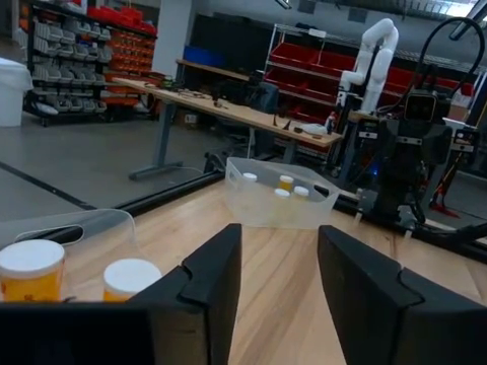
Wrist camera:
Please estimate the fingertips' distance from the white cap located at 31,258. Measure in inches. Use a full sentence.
The gap from the gripper tips to the white cap located at 31,258 is around 9.2 in.
